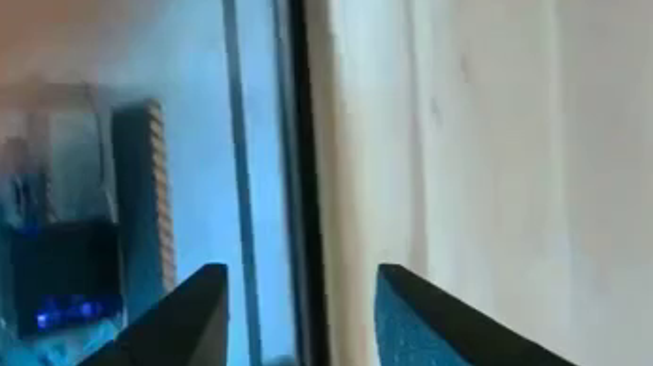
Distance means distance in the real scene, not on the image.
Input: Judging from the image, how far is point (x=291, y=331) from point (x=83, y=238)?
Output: 2624 mm
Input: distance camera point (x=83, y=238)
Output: 2836 mm
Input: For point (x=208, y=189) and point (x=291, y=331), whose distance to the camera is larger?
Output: Point (x=208, y=189)
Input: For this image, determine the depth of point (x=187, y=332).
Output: 75 mm
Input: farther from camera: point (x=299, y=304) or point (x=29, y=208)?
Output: Point (x=29, y=208)
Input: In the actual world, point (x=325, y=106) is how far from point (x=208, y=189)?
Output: 1794 mm
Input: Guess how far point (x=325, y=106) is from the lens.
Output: 451 mm
